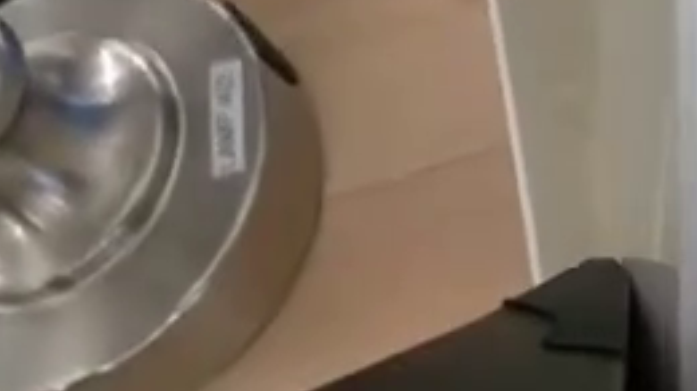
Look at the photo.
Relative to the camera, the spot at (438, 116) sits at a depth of 0.277m.
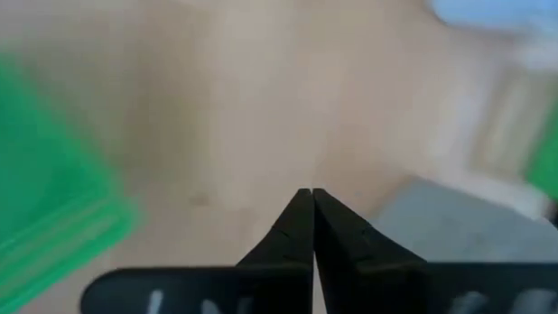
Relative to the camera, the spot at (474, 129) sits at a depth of 0.289m.
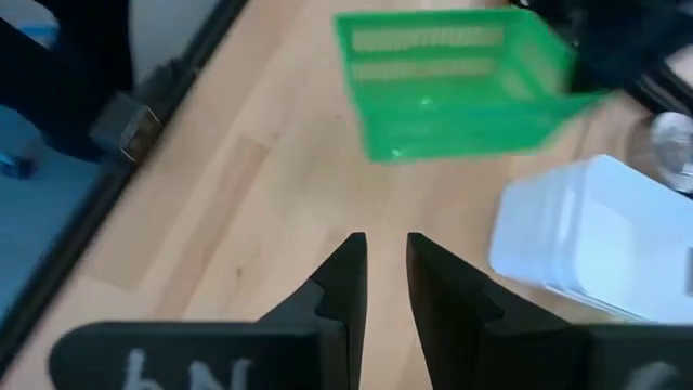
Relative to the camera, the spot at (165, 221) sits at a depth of 0.332m.
